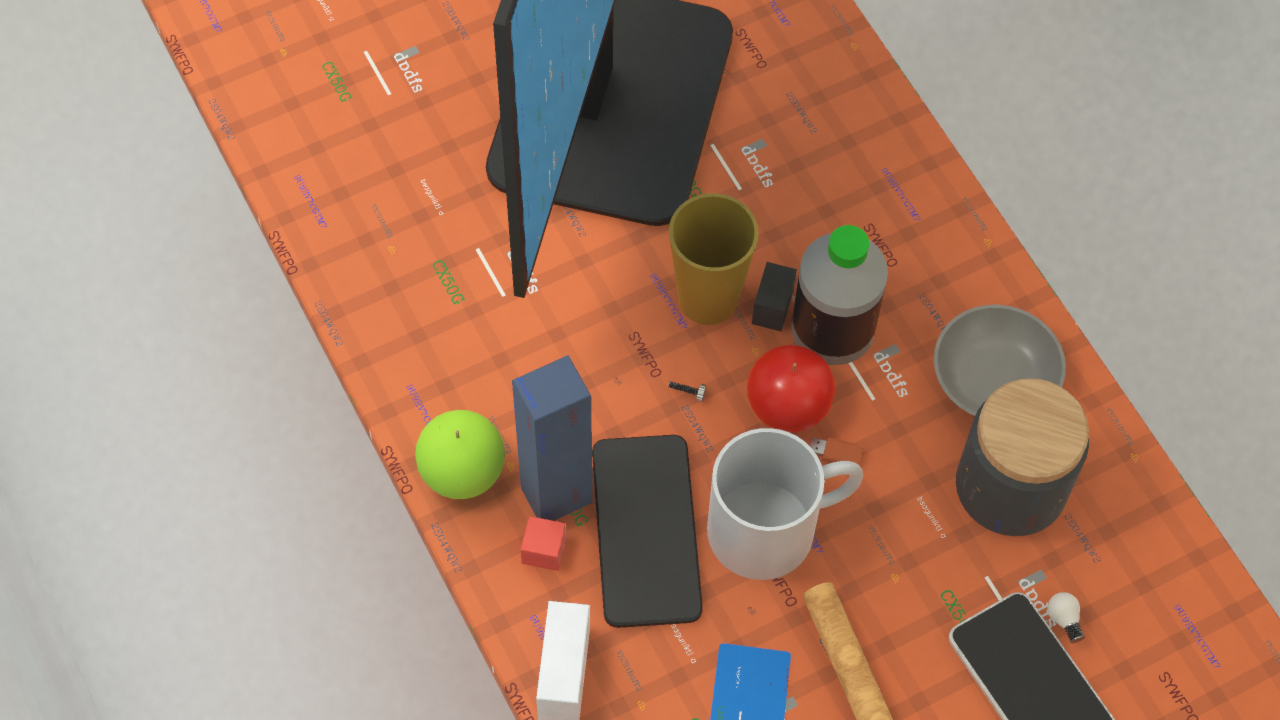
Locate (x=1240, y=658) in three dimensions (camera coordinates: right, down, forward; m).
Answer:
(0.449, 0.223, 1.704)

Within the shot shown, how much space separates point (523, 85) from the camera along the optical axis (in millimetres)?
1461

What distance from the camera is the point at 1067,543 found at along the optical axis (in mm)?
1744

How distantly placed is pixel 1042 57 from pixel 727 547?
1.191m

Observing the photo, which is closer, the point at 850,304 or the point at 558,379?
the point at 558,379

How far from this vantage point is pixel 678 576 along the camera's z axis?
1719 millimetres

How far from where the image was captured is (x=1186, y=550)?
5.719 ft

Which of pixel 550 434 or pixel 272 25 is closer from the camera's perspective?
pixel 550 434

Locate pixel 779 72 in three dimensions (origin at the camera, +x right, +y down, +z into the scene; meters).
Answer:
(0.118, -0.244, 1.936)

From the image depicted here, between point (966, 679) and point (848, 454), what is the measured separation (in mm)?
196

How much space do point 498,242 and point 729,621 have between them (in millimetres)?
374

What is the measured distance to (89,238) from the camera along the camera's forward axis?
2.571 meters

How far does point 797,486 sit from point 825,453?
0.146 feet

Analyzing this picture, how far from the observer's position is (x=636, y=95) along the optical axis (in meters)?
1.912

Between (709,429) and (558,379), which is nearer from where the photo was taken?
(558,379)

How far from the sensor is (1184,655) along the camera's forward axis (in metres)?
1.705

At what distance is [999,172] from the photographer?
262.6 centimetres
